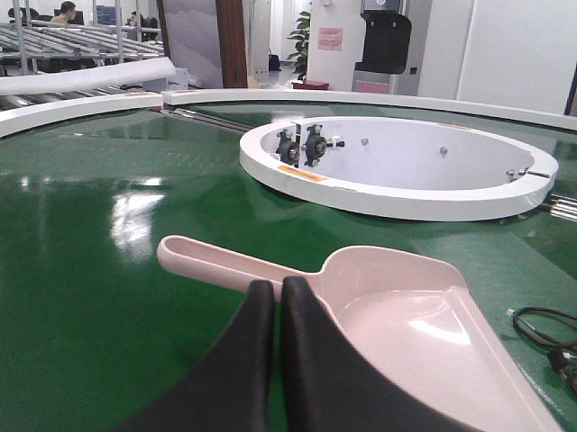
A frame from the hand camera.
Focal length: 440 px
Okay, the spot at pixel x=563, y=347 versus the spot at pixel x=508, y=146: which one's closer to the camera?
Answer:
The spot at pixel x=563, y=347.
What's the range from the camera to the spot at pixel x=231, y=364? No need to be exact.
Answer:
84 millimetres.
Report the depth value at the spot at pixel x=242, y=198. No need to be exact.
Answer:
675 millimetres.
